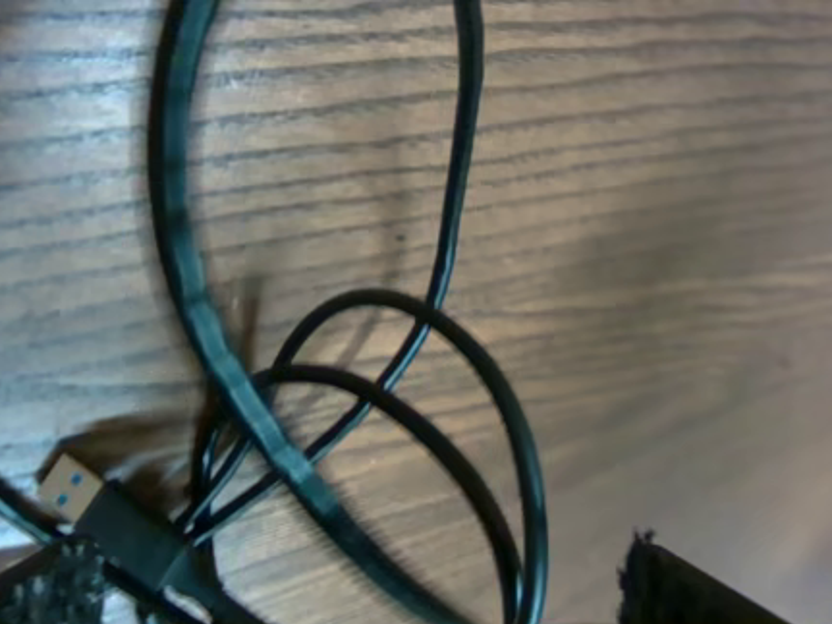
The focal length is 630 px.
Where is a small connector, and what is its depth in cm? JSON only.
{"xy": [70, 485], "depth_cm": 15.4}
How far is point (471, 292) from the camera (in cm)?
20.2
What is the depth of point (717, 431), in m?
0.330
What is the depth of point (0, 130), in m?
0.121
